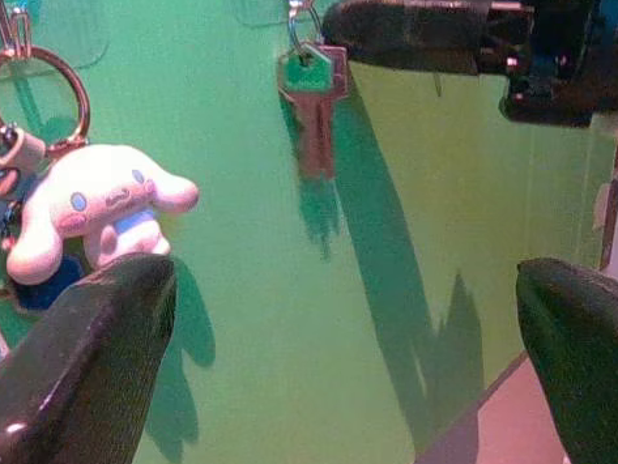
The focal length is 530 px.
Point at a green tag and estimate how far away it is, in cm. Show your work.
Location: (306, 72)
Edges: (278, 68), (333, 68)
Size in the image = 333 - 278 = 55 px
Real size ≈ 2.1 cm
Distance from the camera = focal length · real size / size in the image = 530 · 2.1 / 55 = 20.2 cm
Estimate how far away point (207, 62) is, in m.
0.178
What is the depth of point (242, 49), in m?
0.187
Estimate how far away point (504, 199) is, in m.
0.343
